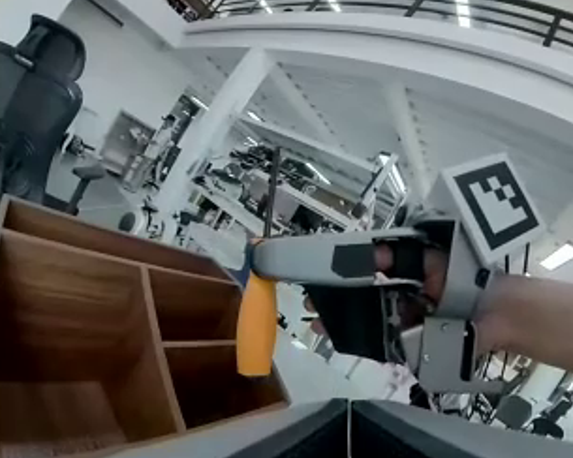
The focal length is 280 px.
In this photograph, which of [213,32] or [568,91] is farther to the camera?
[213,32]

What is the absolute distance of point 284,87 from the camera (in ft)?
13.420

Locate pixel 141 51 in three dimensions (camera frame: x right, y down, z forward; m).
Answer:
(-2.663, -3.154, 4.620)

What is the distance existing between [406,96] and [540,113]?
1.506m

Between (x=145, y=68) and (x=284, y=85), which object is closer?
(x=284, y=85)

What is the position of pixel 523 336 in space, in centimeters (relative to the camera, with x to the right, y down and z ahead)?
(16.0, 7.3, 14.2)

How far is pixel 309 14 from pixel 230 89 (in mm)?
1166

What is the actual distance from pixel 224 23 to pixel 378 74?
8.836ft

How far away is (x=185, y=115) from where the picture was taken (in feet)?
17.535

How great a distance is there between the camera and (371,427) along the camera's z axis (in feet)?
0.261

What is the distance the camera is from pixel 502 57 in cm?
147.0

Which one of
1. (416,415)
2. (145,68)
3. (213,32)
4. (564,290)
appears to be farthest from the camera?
(145,68)

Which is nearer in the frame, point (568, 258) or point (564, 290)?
point (564, 290)

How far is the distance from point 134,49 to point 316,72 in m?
3.426

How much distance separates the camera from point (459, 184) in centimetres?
15.2

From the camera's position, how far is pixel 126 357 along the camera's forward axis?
0.181 m

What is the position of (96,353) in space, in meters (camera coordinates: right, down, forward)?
(-0.146, 0.088, 0.189)

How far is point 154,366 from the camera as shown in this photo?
0.506ft

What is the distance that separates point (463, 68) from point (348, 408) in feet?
7.706

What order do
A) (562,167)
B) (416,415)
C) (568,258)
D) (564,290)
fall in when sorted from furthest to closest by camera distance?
1. (568,258)
2. (562,167)
3. (564,290)
4. (416,415)

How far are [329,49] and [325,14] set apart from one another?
497 mm

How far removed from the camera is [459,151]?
288.9cm

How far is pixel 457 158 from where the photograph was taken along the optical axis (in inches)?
121.10
